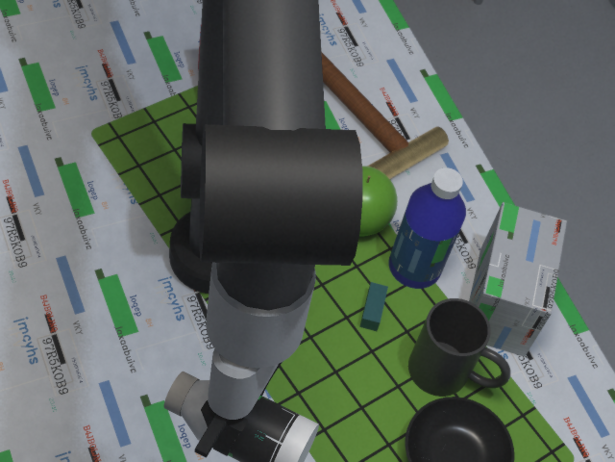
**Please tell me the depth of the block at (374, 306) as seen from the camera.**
approximately 1.23 m

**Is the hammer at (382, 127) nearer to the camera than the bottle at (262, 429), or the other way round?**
the bottle

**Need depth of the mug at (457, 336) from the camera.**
approximately 1.21 m

